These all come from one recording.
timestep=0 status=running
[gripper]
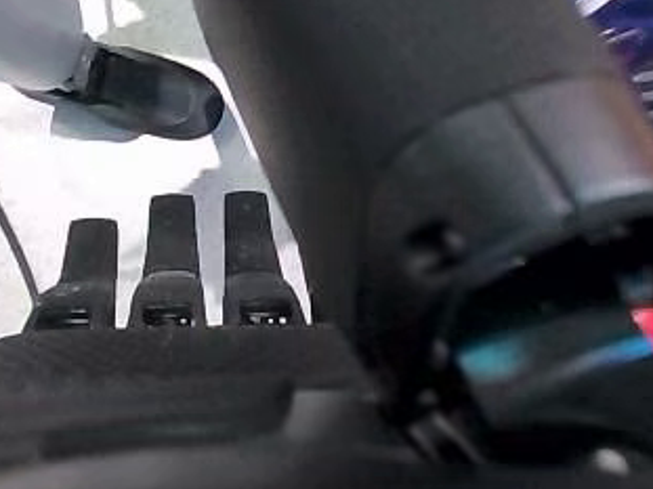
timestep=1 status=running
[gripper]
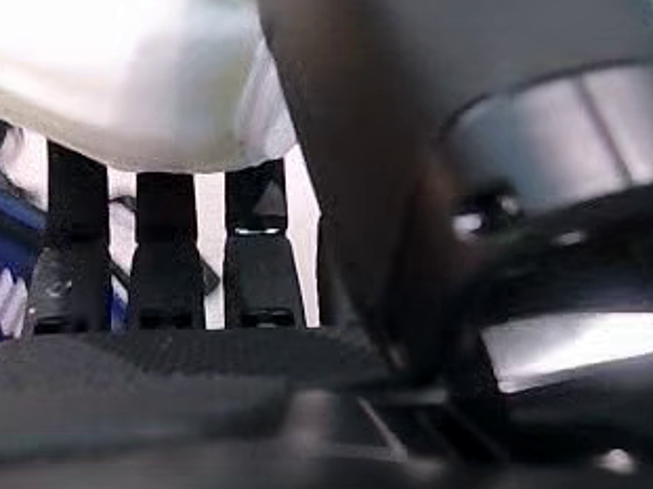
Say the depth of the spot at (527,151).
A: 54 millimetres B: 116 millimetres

A

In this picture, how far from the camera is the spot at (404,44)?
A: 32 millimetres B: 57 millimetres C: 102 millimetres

B

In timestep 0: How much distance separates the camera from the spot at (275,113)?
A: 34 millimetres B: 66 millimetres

B

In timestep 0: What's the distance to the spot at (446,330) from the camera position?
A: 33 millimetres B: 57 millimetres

B

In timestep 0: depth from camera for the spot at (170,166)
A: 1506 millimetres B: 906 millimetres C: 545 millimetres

C

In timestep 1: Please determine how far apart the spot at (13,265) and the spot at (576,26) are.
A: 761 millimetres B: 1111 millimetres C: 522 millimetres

C

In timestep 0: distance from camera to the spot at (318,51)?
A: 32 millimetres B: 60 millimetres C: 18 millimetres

B

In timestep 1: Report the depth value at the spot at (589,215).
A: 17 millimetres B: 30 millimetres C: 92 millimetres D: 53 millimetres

D

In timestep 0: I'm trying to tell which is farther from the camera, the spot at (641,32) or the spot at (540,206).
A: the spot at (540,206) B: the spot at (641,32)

B

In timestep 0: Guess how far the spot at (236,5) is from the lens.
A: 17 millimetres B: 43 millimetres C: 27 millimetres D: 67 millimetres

D

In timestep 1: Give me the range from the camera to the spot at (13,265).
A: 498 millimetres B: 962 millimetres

A

